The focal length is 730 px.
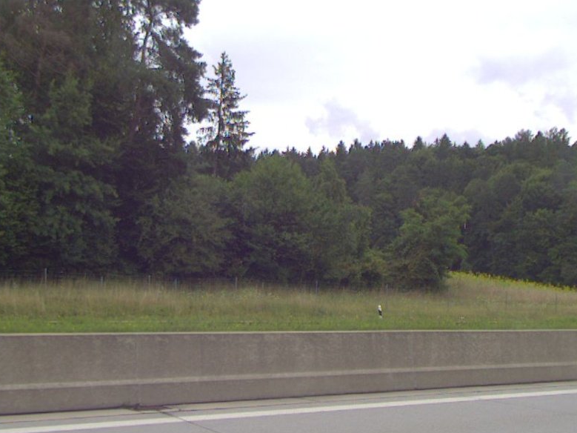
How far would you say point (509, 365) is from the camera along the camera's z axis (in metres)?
13.8

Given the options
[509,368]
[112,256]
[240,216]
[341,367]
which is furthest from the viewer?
[240,216]

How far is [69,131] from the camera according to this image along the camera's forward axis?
42.0 meters

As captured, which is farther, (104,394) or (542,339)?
(542,339)

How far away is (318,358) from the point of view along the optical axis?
11.5 meters

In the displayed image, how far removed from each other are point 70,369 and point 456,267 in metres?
66.2

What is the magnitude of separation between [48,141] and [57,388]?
1300 inches

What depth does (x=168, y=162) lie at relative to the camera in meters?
49.7

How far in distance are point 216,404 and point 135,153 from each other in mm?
40281

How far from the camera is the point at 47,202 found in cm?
4019

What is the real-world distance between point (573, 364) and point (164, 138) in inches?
1509

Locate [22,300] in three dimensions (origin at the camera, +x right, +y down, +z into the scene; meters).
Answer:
(-11.26, 3.39, 29.94)

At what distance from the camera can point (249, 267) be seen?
50380 mm

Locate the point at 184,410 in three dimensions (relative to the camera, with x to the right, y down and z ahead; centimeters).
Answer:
(-128, 229, 874)

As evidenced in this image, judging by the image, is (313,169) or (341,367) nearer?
(341,367)

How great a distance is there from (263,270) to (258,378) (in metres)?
40.0

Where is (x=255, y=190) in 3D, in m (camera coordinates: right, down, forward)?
(-2.28, -1.59, 48.89)

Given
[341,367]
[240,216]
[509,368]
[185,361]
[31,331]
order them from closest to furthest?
[31,331] → [185,361] → [341,367] → [509,368] → [240,216]

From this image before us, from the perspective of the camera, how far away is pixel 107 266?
44.6m

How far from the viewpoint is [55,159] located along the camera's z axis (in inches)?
1687

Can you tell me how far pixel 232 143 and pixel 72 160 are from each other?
35698mm

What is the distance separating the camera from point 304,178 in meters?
51.9

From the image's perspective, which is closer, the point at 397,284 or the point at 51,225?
the point at 51,225
